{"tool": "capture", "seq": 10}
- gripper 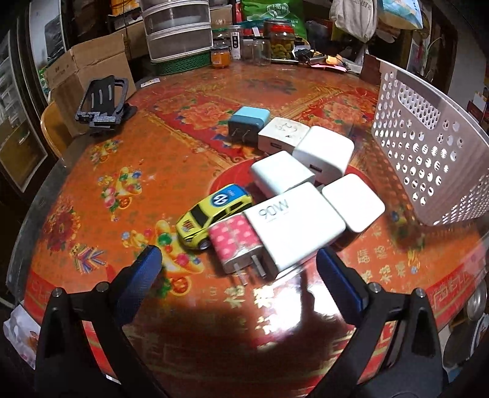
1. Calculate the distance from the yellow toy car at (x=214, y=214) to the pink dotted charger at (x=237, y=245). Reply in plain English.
A straight line from the yellow toy car at (x=214, y=214) to the pink dotted charger at (x=237, y=245) would be 3.3 centimeters long.
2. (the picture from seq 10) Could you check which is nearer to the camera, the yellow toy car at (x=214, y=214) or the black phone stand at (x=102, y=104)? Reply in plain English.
Of the yellow toy car at (x=214, y=214) and the black phone stand at (x=102, y=104), the shallower in depth is the yellow toy car.
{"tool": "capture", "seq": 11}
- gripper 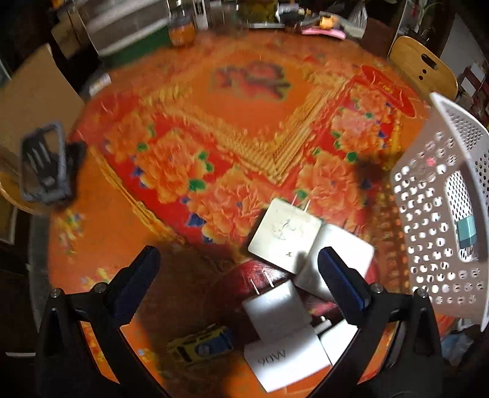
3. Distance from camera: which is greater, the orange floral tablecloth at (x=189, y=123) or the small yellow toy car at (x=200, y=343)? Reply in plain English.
When the orange floral tablecloth at (x=189, y=123) and the small yellow toy car at (x=200, y=343) are compared by camera distance, the farther is the orange floral tablecloth.
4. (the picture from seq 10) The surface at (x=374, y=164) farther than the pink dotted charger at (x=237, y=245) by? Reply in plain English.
The distance from the camera to the surface at (x=374, y=164) minus the distance to the pink dotted charger at (x=237, y=245) comes out to 9.4 centimeters.
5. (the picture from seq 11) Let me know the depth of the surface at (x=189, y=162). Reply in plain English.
The depth at the surface at (x=189, y=162) is 22.8 centimeters.
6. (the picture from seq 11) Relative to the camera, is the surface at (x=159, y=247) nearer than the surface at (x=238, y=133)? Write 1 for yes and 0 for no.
1
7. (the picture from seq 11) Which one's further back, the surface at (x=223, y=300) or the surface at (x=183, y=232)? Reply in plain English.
Between the surface at (x=223, y=300) and the surface at (x=183, y=232), the object deeper in the scene is the surface at (x=183, y=232).
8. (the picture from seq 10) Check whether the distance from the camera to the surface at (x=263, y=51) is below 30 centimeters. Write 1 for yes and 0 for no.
0
